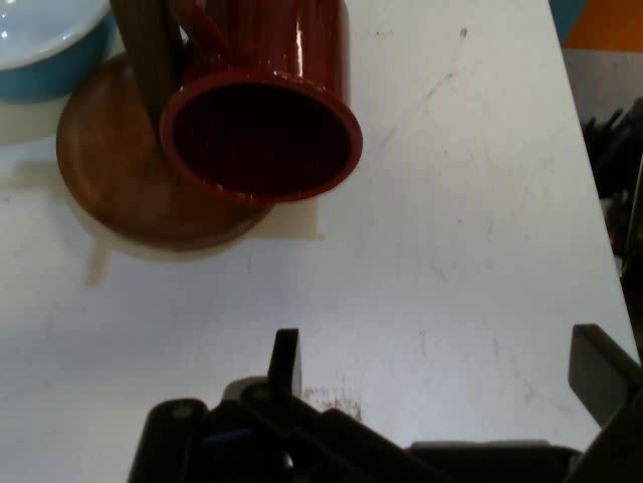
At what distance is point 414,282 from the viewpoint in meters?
0.370

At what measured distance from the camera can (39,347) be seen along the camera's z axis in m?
0.346

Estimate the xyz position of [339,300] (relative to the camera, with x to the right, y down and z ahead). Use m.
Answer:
(0.010, 0.035, 0.364)

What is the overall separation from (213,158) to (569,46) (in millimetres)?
999

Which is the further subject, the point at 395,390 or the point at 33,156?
the point at 33,156

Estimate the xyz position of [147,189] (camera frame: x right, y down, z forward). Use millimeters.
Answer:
(-107, -32, 373)

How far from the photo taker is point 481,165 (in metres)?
0.404

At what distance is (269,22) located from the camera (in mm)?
288

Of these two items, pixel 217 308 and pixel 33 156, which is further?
pixel 33 156

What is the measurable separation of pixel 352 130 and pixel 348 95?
0.021 meters

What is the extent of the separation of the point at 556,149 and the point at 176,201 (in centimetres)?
25.2

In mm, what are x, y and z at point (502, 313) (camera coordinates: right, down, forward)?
(108, 43, 364)

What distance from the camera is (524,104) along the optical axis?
42.5cm

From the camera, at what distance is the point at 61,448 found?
0.325 meters

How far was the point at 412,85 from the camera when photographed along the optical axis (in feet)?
1.408

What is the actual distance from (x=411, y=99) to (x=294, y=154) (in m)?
0.119

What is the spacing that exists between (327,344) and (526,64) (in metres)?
0.251

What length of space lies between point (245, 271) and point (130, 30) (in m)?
0.149

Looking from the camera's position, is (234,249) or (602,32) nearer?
(234,249)

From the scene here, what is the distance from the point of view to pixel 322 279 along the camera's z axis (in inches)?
14.52

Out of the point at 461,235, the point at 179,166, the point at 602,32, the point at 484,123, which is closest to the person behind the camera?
the point at 179,166

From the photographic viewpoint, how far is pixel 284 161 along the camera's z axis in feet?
1.145

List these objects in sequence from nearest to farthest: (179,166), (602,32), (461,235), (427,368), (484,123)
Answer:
(179,166)
(427,368)
(461,235)
(484,123)
(602,32)
